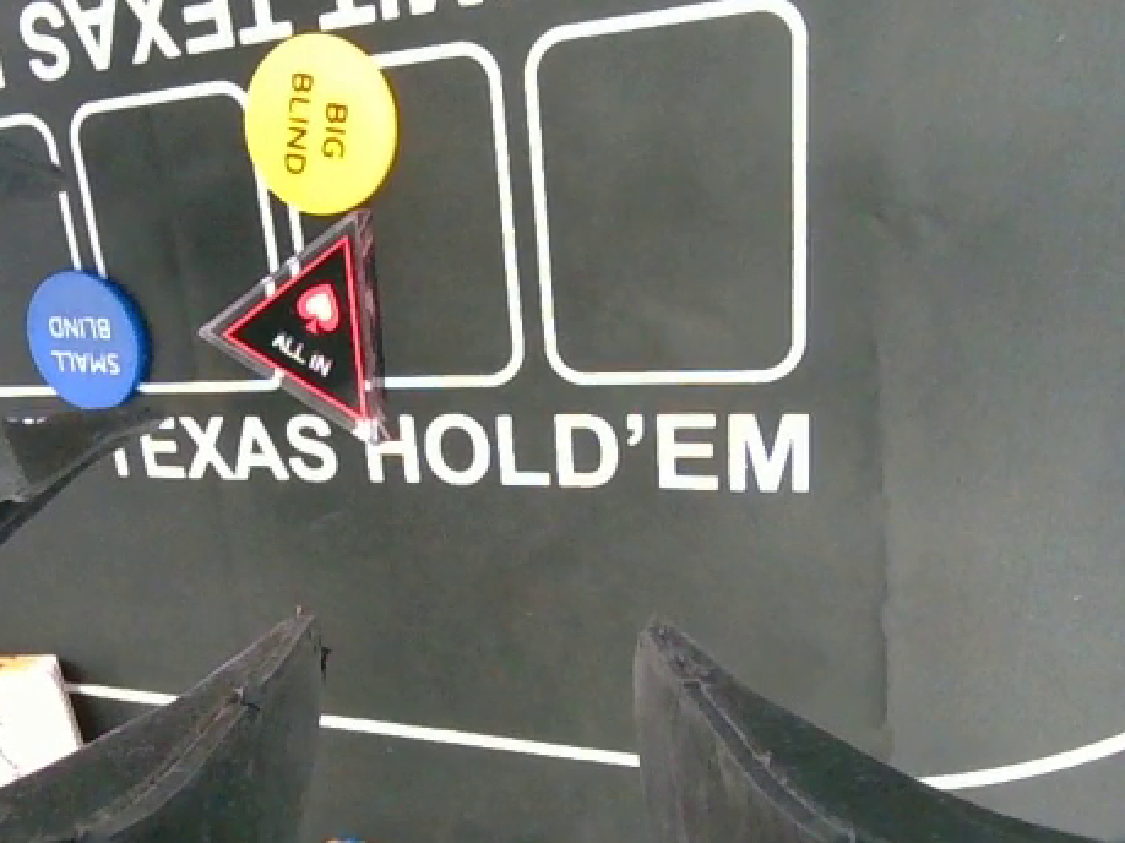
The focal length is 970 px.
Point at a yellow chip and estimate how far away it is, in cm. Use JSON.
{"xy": [322, 106], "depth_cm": 27.6}
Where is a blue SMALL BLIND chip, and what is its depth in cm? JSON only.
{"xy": [82, 322], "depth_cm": 33.2}
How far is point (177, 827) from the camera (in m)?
0.080
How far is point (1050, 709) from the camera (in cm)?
26.1
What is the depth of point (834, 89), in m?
0.232
